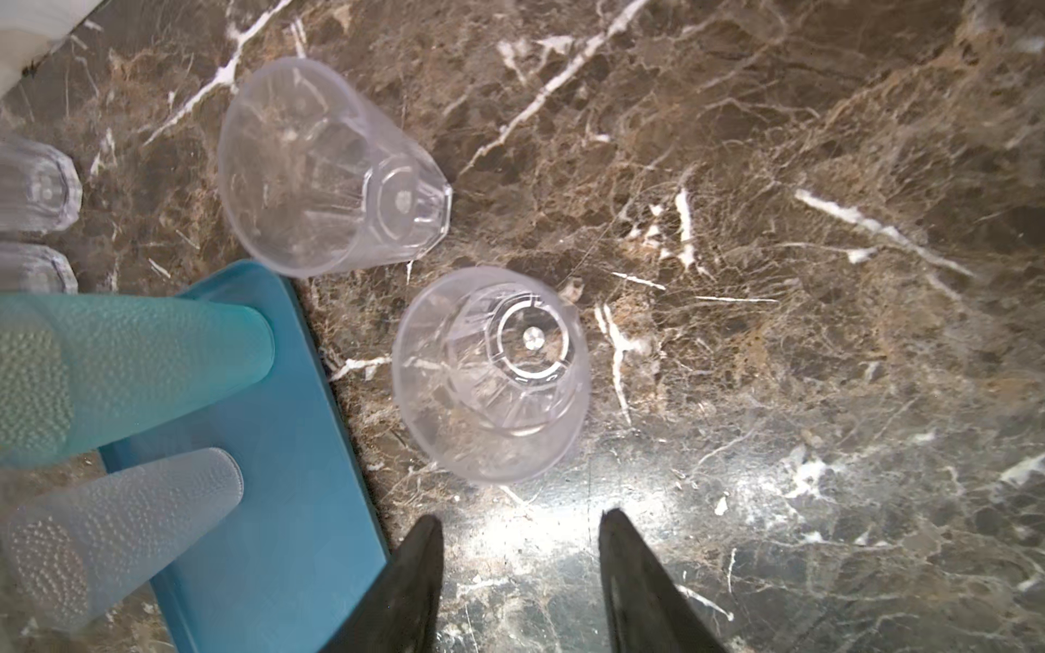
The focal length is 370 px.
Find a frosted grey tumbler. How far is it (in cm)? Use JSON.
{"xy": [92, 538], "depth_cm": 21.2}
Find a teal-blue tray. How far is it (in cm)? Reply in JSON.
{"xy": [266, 586], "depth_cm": 31.5}
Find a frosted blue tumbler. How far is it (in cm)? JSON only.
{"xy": [110, 363], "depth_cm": 17.8}
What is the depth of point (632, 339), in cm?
21.6
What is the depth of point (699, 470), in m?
0.216
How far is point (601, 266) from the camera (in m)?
0.216
